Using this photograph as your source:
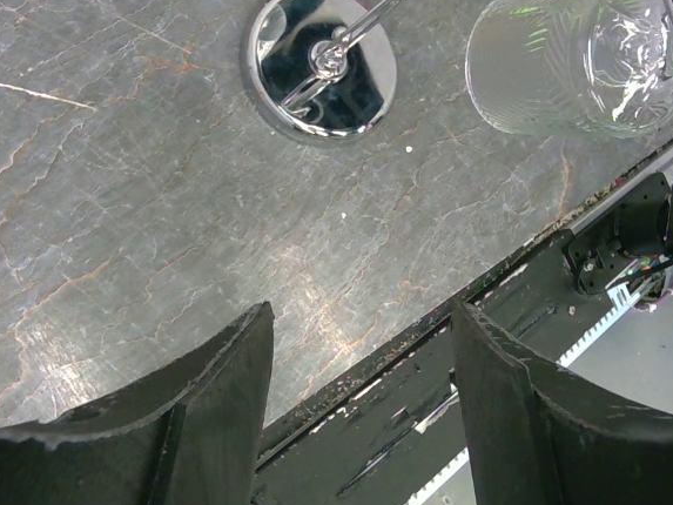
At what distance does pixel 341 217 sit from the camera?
1.545 feet

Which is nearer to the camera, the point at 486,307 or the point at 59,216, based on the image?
the point at 59,216

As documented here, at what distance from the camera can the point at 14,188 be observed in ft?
1.251

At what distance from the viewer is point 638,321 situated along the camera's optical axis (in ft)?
1.962

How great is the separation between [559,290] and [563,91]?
0.405 m

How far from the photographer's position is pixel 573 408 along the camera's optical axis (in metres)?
0.073

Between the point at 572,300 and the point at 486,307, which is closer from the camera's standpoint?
the point at 486,307

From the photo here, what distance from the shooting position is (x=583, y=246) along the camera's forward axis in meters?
0.564

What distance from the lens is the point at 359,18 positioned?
1.555 ft

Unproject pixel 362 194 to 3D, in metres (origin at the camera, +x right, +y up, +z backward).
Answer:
(0.025, 0.055, -0.480)

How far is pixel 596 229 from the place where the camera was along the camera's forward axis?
22.47 inches

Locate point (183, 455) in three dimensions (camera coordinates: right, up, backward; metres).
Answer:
(-0.023, -0.030, -0.077)

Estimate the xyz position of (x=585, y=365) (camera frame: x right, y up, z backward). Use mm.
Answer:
(286, -130, -564)

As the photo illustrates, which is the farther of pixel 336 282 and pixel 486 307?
pixel 486 307

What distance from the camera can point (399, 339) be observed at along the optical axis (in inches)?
19.15

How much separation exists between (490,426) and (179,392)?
0.060 metres

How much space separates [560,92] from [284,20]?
314mm

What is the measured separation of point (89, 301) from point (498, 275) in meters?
0.384

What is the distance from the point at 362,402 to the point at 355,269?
122mm

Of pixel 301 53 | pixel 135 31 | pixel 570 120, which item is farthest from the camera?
pixel 301 53

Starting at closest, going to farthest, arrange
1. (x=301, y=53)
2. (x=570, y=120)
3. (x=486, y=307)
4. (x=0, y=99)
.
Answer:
(x=570, y=120) < (x=0, y=99) < (x=301, y=53) < (x=486, y=307)

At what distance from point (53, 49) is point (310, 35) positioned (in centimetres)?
20.4

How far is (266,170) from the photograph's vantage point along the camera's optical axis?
0.448m
